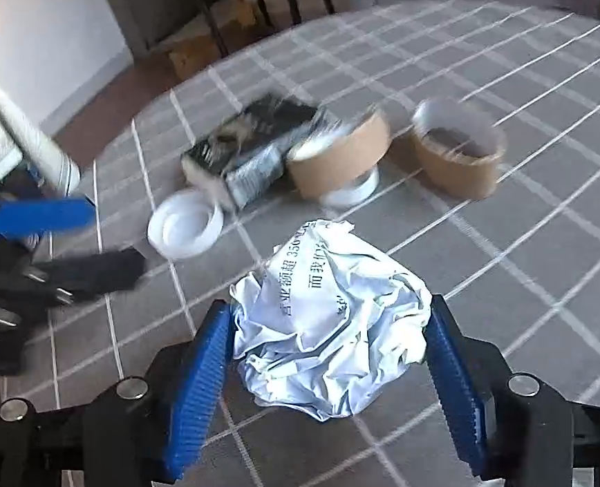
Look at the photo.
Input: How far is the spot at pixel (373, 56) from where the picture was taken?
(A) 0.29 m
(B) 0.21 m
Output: (A)
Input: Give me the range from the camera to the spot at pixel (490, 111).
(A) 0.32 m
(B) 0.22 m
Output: (B)
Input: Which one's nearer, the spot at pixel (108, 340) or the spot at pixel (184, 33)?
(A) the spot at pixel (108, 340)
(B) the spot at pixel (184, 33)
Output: (A)
